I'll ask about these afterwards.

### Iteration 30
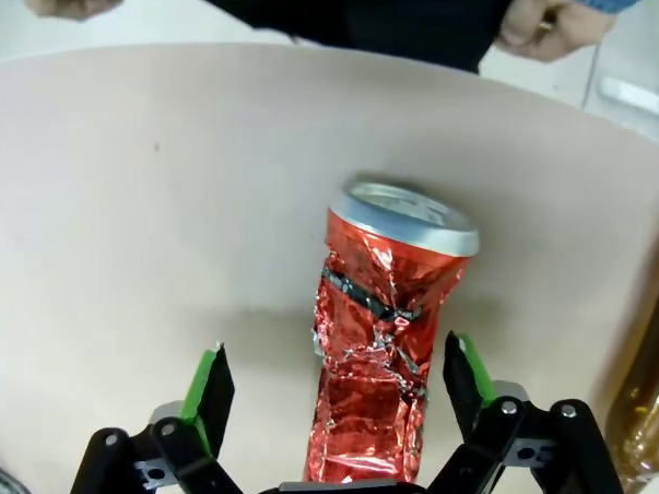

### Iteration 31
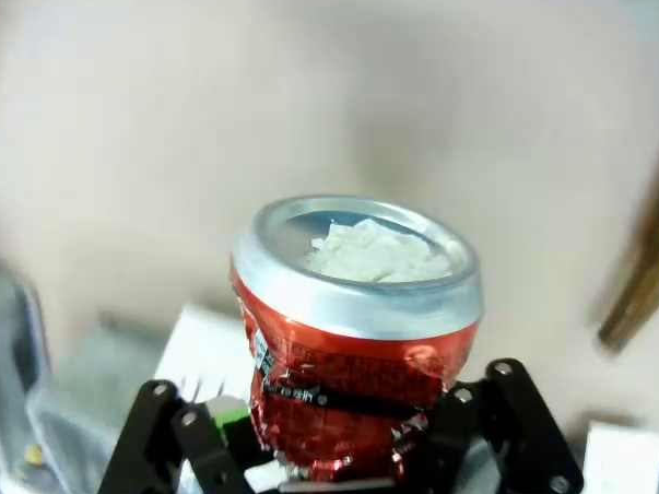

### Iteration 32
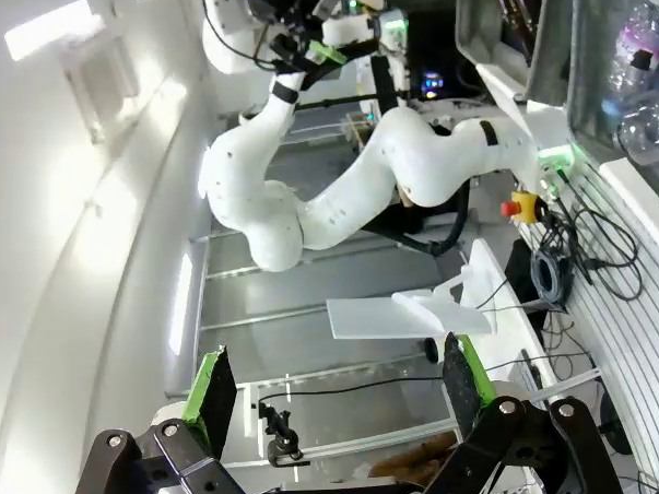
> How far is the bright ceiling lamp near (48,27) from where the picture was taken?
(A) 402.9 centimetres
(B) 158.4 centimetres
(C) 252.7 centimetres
(B)
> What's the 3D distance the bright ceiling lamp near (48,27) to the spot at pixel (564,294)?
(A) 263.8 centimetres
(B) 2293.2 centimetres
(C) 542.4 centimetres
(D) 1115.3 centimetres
(A)
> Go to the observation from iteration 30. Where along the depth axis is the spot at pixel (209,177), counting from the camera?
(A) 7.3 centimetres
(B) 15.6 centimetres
(B)
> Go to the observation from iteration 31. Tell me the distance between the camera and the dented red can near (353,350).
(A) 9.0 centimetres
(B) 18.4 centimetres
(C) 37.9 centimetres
(A)
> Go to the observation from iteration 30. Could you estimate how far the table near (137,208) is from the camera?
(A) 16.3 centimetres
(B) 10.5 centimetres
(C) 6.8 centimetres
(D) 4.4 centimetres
(A)
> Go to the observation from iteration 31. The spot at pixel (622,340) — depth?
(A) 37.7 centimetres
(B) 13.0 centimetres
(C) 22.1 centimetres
(C)
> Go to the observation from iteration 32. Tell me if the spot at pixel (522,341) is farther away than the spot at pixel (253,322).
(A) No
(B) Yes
(A)
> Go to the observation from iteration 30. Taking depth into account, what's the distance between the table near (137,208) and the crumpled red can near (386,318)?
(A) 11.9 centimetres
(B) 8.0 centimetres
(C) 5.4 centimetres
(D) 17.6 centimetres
(A)
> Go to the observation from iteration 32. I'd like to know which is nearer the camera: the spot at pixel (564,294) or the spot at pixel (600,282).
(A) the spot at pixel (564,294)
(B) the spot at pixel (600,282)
(B)
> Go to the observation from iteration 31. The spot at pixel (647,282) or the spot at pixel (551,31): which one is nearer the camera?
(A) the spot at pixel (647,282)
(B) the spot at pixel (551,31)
(B)
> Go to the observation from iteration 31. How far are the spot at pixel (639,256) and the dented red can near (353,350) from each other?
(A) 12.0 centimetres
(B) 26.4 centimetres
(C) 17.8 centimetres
(B)
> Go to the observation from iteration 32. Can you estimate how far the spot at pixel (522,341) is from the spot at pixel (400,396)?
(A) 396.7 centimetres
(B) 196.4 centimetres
(B)
